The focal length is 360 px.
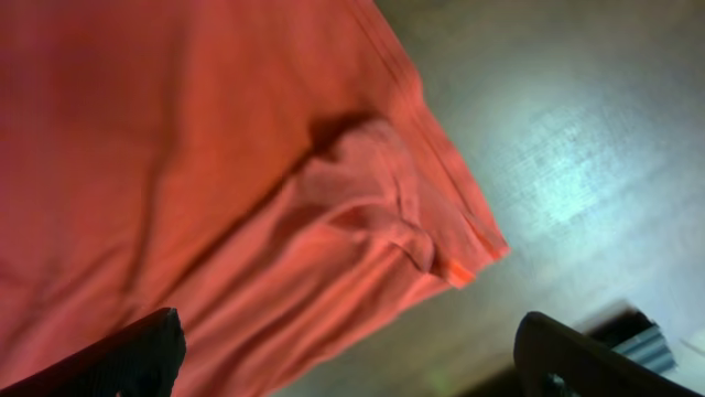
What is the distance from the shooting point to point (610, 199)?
282mm

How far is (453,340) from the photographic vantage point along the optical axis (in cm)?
31.9

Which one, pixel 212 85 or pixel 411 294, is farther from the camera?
pixel 411 294

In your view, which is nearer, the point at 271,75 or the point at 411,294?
the point at 271,75

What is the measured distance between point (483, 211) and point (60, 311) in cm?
34.4

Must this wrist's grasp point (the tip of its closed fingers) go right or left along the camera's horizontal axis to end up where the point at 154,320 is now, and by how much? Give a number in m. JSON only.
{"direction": "left", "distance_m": 0.045}

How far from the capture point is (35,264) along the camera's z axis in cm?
26.7

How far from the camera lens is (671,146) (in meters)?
0.271

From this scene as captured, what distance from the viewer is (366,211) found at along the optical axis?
27.1cm

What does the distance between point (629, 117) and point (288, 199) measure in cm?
25.9

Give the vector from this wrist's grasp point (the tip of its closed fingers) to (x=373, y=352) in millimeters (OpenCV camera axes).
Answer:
(22, 103, 222)

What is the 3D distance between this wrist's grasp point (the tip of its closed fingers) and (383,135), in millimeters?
178

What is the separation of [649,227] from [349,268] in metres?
0.251

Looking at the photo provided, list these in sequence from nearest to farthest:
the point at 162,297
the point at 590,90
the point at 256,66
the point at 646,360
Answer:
the point at 256,66 → the point at 590,90 → the point at 162,297 → the point at 646,360

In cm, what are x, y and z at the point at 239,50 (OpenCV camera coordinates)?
(-7.0, -9.4, 22.8)

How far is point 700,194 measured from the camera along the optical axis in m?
0.286

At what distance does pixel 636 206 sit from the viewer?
28.6 centimetres

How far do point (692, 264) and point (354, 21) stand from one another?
35.2 centimetres

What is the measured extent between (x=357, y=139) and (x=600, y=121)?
0.180m

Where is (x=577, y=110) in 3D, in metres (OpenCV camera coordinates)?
(0.165, -0.062, 0.256)

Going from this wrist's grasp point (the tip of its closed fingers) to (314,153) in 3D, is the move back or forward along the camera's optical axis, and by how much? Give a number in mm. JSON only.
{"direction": "forward", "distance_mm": 159}

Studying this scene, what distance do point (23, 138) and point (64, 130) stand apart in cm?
2.8

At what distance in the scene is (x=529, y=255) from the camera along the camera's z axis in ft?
0.966

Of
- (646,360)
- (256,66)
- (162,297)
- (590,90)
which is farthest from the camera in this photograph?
(646,360)

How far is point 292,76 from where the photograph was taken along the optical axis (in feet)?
0.773

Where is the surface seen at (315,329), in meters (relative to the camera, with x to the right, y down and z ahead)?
(-0.029, 0.112, 0.304)

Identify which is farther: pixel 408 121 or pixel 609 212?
pixel 609 212
